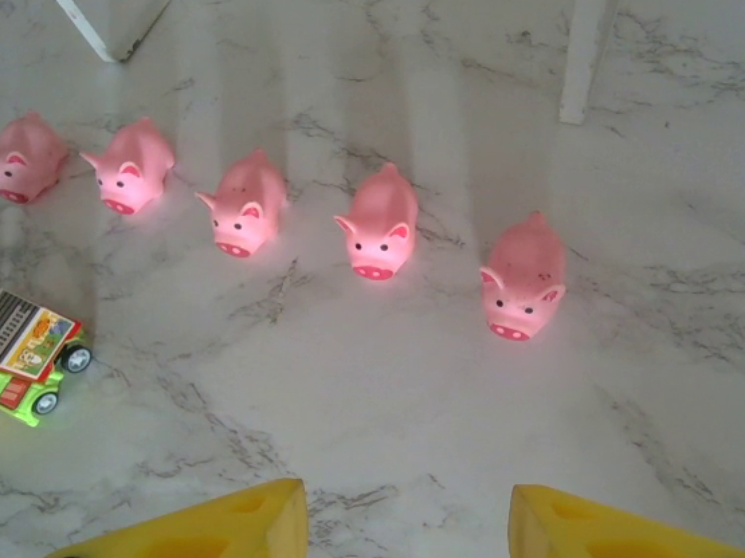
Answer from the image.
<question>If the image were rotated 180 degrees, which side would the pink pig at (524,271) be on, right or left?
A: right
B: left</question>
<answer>B: left</answer>
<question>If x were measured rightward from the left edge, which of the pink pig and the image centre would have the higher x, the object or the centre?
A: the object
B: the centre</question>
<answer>A: the object</answer>
